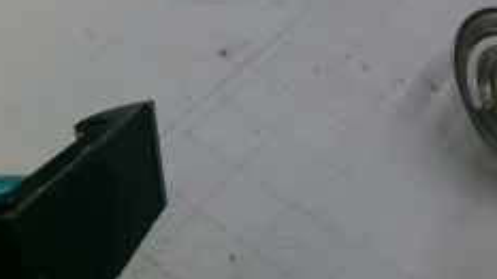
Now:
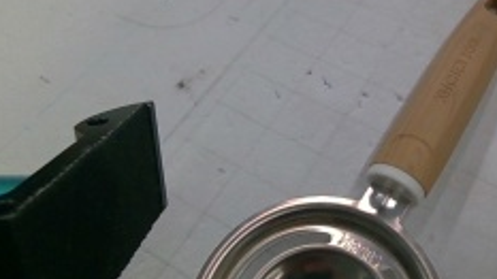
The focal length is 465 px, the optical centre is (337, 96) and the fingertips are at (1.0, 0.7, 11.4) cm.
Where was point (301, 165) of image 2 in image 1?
[337, 135]
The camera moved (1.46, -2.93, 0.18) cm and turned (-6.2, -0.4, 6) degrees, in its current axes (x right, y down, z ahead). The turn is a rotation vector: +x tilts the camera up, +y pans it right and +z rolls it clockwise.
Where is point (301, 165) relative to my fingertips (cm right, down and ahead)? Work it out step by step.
In image 1: (337, 135)
Lens distortion: small
Without the rotation = (337, 135) rotated by (6.2, 0.4, -6) degrees = (342, 84)
Parallax in y = 84 - 165 = -81 px
Pixels from centre = 84 - 96 = -12 px
Depth = (focal length × move down - pixels from centre × move ahead) / parallax = (465 × (-2.93) - (-12) × 0.18) / (-81) = (-1362.45 - (-2.16)) / (-81) = -1360.29 / (-81) = 16.8 cm
Right of the camera = (x - centre x) × depth / focal length = (301 - 337) × 16.8 / 465 = -1.3 cm
Down from the camera = (y - centre y) × depth / focal length = (165 - 96) × 16.8 / 465 = 2.5 cm
From the fingertips = (right, down, depth) - fingertips = (-1.3, 2.5, 16.8) - (1.0, 0.7, 11.4) = (-2.3, 1.8, 5.4) cm
Between the fingers? no
